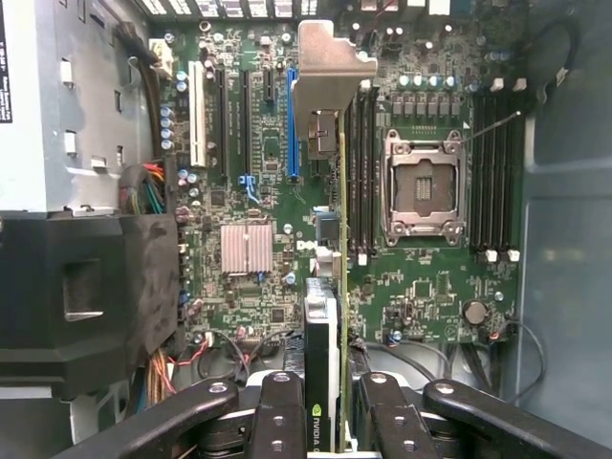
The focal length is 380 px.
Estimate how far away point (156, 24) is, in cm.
31.7
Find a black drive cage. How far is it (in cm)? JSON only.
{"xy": [85, 288], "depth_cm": 20.5}
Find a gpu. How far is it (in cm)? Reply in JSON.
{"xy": [324, 316], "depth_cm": 12.6}
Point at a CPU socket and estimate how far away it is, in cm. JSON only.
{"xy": [421, 186], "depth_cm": 33.4}
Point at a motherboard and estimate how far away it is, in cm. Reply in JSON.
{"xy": [249, 250], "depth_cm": 33.2}
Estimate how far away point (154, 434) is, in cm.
7.8
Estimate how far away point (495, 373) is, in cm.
36.7
